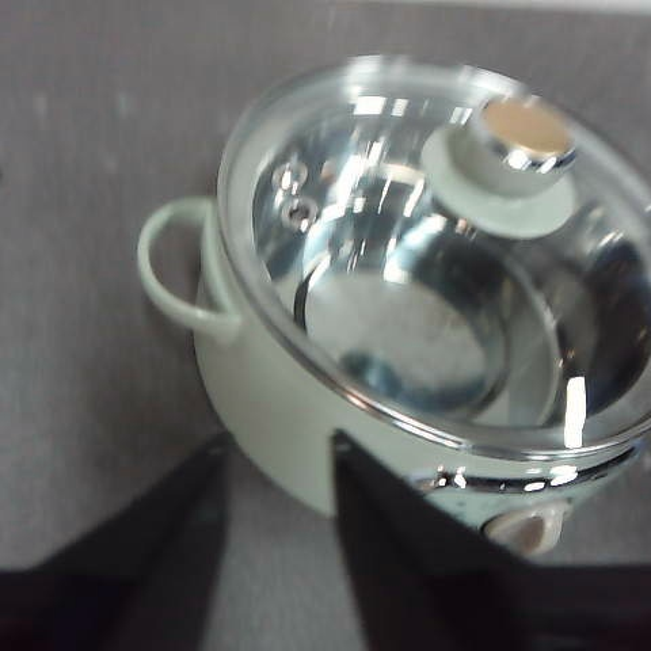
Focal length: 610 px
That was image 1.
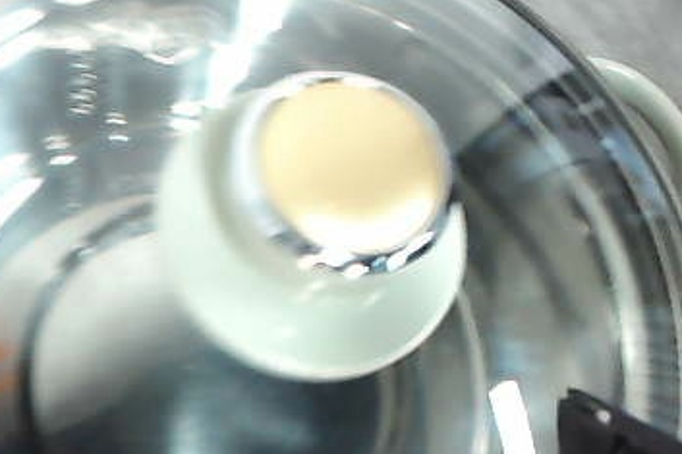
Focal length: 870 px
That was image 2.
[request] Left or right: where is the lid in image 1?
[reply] Right
